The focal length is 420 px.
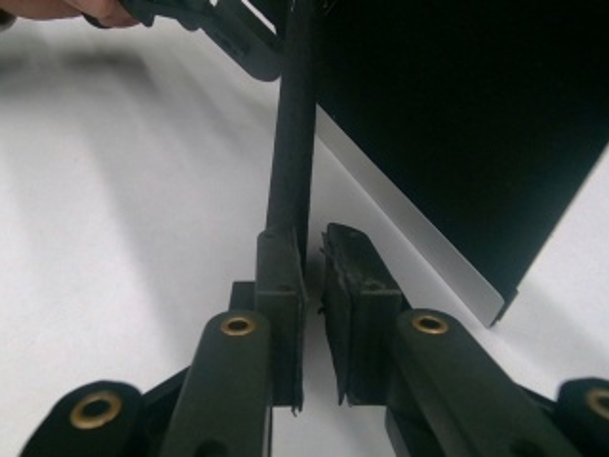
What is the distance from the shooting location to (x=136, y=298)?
16.4cm

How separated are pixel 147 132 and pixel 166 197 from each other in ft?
0.172

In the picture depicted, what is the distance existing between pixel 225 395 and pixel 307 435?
9.5 cm

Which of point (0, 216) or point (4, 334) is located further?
point (0, 216)

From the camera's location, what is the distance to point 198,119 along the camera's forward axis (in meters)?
0.235

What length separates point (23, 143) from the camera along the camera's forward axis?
0.708 feet

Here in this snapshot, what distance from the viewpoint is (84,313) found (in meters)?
0.158

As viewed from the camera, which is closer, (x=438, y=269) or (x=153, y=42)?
(x=438, y=269)

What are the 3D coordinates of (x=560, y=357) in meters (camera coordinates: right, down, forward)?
(0.094, 0.047, 0.159)

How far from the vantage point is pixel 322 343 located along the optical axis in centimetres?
15.6

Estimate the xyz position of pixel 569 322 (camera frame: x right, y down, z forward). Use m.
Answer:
(0.103, 0.037, 0.168)

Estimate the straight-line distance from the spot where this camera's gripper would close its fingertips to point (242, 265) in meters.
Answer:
0.069

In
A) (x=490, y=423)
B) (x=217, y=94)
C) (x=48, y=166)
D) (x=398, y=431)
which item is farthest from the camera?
(x=217, y=94)

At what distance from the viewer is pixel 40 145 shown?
21.6 centimetres

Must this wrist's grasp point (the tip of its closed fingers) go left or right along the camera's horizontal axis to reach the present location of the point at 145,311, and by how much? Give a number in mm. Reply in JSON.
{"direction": "left", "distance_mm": 64}

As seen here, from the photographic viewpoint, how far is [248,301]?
8.4 centimetres

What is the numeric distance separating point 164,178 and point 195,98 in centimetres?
6.8

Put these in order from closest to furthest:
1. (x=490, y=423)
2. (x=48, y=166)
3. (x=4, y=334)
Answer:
(x=490, y=423), (x=4, y=334), (x=48, y=166)

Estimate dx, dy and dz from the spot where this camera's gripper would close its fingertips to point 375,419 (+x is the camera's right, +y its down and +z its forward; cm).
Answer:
(2.3, 5.8, 2.8)

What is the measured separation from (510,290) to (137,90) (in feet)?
0.750

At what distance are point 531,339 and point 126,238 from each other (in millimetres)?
171

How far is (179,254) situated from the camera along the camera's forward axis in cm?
17.7

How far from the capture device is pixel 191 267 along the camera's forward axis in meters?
0.174

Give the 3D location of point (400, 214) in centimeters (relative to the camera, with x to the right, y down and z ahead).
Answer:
(4.2, -0.6, 18.7)

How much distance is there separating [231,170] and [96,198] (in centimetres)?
6.8

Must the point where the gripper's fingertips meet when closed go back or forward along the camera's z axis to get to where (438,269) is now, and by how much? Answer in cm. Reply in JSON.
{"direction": "forward", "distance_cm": 6.4}

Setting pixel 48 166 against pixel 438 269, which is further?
pixel 48 166
